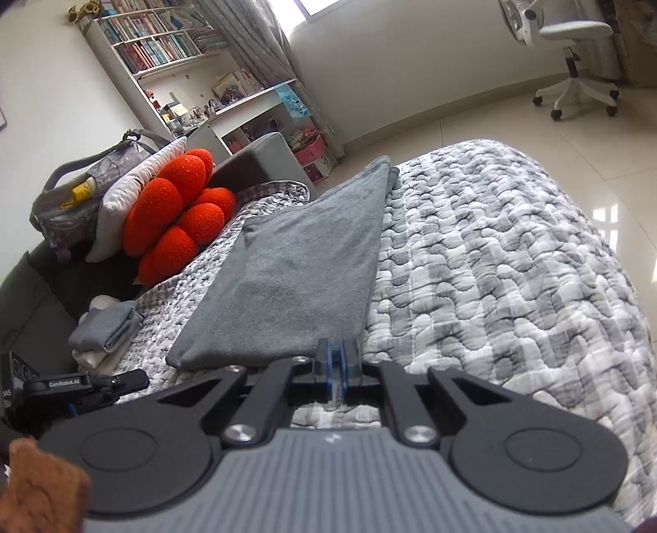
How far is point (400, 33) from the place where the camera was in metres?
1.52

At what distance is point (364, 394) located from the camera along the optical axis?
91mm

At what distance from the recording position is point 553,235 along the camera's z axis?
18.3cm

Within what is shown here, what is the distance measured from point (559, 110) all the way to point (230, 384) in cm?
168.4

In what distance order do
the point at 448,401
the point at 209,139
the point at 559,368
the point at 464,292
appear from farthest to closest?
1. the point at 209,139
2. the point at 464,292
3. the point at 559,368
4. the point at 448,401

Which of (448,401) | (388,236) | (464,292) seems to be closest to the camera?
(448,401)

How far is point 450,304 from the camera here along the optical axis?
193 millimetres

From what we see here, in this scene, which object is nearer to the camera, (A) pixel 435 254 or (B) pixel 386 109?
(A) pixel 435 254

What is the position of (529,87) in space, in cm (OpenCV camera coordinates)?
(134.2, -124.5, 144.4)

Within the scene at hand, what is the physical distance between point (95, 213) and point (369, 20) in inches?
77.62

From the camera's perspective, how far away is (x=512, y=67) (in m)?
1.41

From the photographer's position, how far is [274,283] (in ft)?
0.97

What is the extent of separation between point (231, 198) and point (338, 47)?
5.470 feet

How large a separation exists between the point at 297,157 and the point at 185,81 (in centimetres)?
99.5

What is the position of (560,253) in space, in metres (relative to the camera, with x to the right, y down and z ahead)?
(0.162, -0.013, 0.170)

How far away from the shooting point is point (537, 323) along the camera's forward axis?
145 millimetres

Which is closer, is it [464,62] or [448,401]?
[448,401]

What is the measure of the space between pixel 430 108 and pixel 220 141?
1438 mm

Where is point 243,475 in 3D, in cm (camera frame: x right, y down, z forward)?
(-1.5, 3.5, 4.3)

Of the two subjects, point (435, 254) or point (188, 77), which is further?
point (188, 77)

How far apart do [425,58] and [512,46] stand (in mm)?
624

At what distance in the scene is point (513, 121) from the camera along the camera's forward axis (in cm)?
127.1

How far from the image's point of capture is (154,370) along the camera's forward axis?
35.1cm
